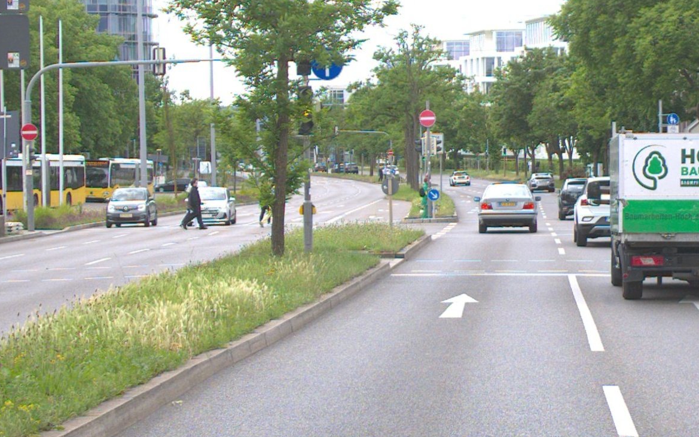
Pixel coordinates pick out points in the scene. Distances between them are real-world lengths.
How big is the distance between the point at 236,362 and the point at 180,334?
488 millimetres

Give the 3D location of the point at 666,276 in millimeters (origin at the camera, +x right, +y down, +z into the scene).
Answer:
(3931, 712, 25271)

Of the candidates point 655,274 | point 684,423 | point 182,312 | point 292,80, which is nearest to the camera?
point 684,423

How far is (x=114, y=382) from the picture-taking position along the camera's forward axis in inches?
508

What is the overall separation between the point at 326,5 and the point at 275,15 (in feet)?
3.57

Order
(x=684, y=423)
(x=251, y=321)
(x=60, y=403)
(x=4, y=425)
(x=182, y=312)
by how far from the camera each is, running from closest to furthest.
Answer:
(x=4, y=425)
(x=60, y=403)
(x=684, y=423)
(x=182, y=312)
(x=251, y=321)

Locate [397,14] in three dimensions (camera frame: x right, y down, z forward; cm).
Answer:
(74, -311, 3147)

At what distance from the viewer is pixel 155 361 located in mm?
14499

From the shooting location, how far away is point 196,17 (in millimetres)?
30025

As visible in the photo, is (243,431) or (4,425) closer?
(4,425)

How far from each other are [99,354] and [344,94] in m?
17.4

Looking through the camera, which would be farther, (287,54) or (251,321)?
(287,54)

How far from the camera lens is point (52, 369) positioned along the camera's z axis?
1315cm

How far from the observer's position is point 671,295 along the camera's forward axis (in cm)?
2462

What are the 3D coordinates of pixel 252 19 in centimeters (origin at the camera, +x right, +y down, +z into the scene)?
(-150, -307, 3185)

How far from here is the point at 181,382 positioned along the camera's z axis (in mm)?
14096

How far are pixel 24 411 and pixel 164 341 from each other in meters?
4.26

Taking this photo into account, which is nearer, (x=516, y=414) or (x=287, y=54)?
(x=516, y=414)

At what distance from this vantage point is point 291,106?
31.1 m

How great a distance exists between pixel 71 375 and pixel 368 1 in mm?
16099

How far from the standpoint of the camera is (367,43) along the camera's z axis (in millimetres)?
31557

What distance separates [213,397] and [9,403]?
10.4 feet

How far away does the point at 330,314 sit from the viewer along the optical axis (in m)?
22.4
